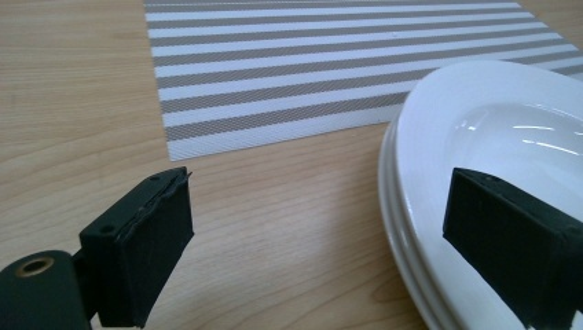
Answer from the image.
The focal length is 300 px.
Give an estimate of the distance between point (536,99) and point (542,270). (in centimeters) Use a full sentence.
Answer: The estimated distance from point (542,270) to point (536,99) is 17.3 centimeters.
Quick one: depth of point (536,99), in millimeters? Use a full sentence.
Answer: The depth of point (536,99) is 187 millimeters.
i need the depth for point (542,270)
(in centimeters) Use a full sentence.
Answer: Point (542,270) has a depth from the camera of 6.2 centimeters.
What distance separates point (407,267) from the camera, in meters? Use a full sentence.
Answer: Point (407,267) sits 0.118 meters from the camera.
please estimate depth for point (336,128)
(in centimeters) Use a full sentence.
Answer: The range from the camera to point (336,128) is 20.5 centimeters.
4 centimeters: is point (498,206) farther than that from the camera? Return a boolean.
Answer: true
